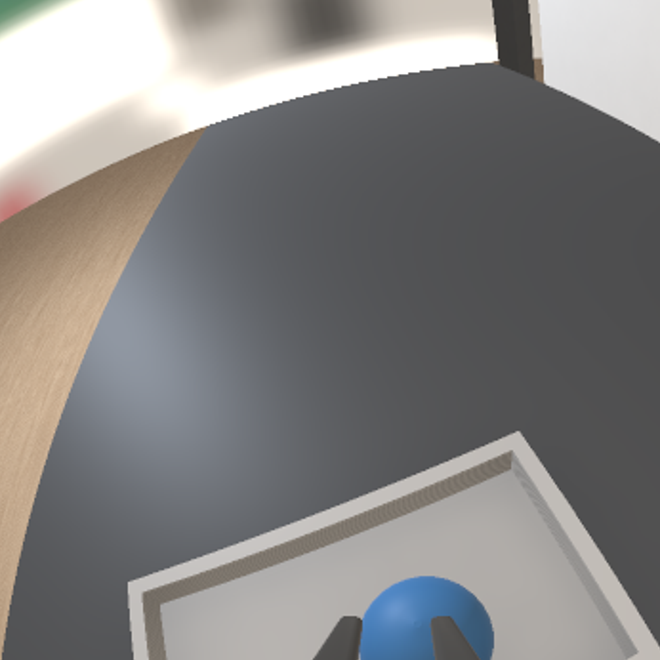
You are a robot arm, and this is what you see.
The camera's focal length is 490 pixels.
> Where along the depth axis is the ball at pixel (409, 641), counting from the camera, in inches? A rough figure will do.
4 inches, roughly.
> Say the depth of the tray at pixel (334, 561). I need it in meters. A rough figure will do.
Roughly 0.18 meters.
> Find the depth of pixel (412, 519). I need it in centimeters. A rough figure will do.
18 centimeters from the camera.
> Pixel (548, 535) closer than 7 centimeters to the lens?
No.
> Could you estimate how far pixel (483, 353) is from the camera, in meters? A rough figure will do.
It's 0.25 meters away.
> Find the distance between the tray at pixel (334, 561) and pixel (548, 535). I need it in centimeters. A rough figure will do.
Best guess: 9 centimeters.
